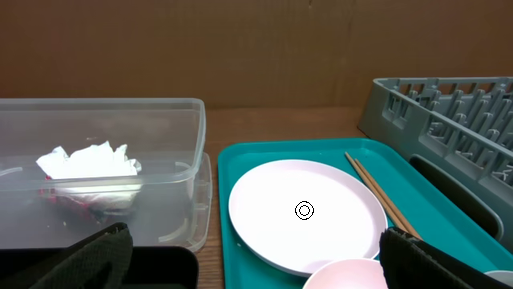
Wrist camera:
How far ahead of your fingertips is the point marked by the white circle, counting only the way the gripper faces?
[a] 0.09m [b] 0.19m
[b] 0.19m
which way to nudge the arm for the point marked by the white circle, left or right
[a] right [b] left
[a] right
